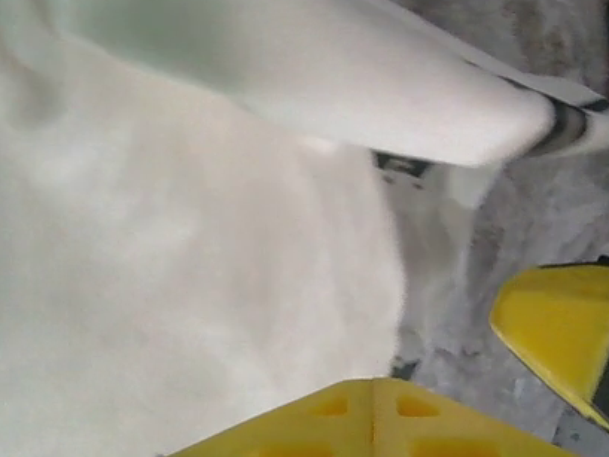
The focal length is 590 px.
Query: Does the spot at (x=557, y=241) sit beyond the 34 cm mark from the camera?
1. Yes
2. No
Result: 1
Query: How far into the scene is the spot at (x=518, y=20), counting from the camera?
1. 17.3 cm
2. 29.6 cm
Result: 2
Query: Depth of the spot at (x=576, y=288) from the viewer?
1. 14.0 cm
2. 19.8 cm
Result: 2
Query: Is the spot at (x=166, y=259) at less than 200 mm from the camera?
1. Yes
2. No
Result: 1
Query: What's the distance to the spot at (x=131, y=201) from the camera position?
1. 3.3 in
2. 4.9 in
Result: 2
